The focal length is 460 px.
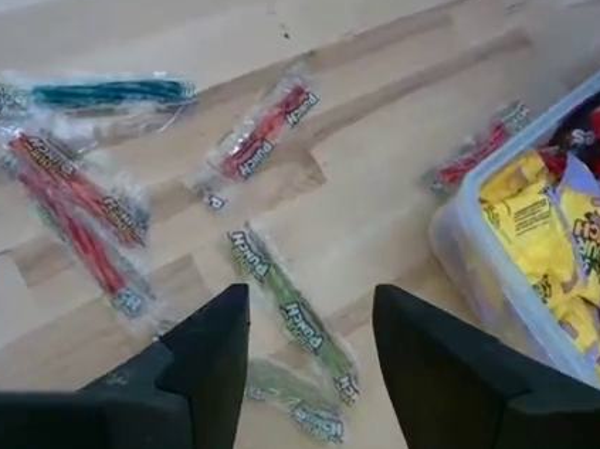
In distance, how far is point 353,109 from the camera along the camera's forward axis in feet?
1.07

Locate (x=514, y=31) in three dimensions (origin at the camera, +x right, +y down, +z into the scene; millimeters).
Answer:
(184, -167, 414)

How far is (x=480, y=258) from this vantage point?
0.872ft

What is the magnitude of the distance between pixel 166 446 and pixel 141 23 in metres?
0.29

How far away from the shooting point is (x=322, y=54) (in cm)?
33.1

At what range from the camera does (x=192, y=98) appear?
0.28 m

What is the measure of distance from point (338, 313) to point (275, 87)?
0.506 ft

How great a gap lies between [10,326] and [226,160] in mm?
149

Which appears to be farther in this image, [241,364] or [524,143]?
[524,143]

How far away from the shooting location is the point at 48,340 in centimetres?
21.9

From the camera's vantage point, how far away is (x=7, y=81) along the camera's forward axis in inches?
9.62

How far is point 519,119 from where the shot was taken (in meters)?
0.39

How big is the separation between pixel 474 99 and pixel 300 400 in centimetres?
26.6

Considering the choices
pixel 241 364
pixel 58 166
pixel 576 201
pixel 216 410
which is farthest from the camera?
pixel 576 201

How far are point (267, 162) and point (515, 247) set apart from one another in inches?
6.04

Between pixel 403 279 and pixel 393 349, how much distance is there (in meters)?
0.22

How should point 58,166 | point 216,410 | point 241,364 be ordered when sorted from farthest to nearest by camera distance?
point 58,166 → point 241,364 → point 216,410

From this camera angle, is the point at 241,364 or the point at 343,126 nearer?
the point at 241,364

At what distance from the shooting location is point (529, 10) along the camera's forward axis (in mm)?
428

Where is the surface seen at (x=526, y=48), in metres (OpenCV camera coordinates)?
(0.194, -0.152, 0.413)

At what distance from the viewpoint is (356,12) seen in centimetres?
35.4

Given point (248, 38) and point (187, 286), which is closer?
point (187, 286)

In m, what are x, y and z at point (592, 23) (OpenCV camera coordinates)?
(0.273, -0.189, 0.456)
